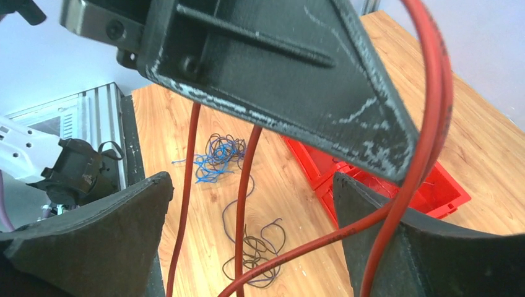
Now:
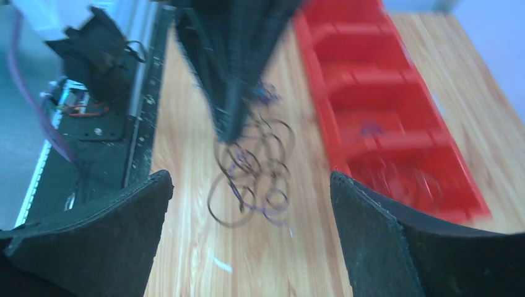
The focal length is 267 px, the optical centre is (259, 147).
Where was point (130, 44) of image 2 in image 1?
[104, 145]
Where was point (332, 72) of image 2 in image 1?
hidden
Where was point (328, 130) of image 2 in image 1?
[305, 164]
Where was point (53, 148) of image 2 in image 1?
hidden
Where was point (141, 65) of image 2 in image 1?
[120, 162]
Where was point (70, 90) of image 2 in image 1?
[63, 207]
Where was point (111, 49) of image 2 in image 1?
[88, 165]
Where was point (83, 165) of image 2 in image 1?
hidden
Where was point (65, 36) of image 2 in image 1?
[43, 177]
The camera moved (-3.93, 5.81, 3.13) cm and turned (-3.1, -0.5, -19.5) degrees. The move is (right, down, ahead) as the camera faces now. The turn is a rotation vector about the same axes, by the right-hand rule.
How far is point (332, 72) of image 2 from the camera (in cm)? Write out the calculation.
In image 1: hidden, so can't triangulate
Estimated depth ≈ 54.3 cm
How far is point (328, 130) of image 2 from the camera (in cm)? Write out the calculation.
In image 1: (305, 164)
Lens distortion: small
Without the rotation = (305, 164) rotated by (3.1, 0.5, 19.5) degrees = (301, 165)
Parallax in y = 165 - 130 = 35 px
Pixels from centre = 165 - 147 = 18 px
Depth = (focal length × move down - pixels from centre × move ahead) / parallax = (267 × 5.81 - 18 × 3.13) / 35 = (1551.27 - 56.34) / 35 = 1494.93 / 35 = 42.7 cm
